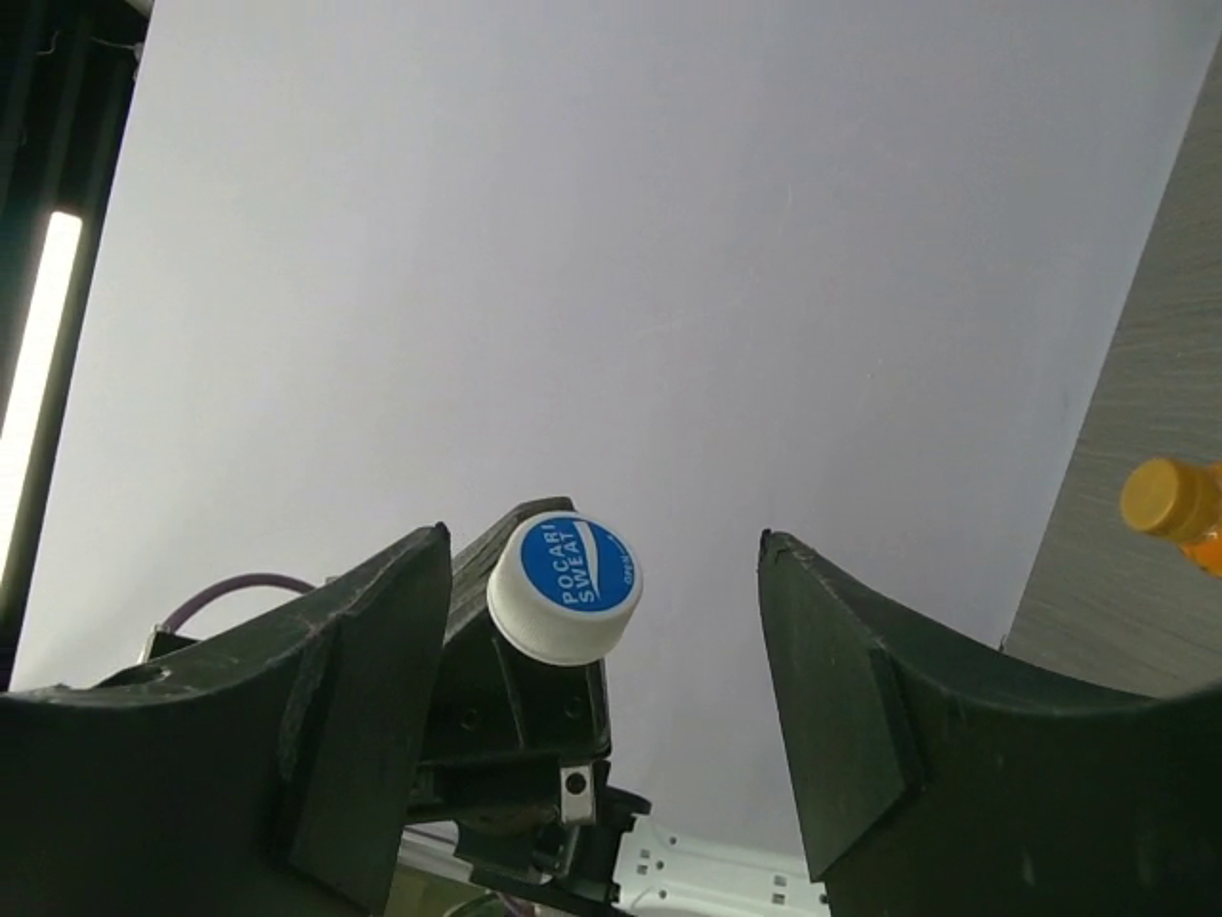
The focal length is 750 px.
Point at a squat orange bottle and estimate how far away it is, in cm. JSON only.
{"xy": [1169, 497], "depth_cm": 35.9}
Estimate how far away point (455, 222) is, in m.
0.709
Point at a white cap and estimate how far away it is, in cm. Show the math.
Location: (566, 574)
Edges: (530, 656), (597, 523)
Span in the image = √((597 - 530)² + (656 - 523)²) = 149 px
Real span ≈ 3.0 cm
Depth = focal length · real span / span in the image = 750 · 3.0 / 149 = 15.1 cm
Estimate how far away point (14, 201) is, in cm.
183.4
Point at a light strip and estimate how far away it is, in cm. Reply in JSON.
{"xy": [52, 277], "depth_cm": 184.7}
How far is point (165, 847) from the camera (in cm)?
6.1
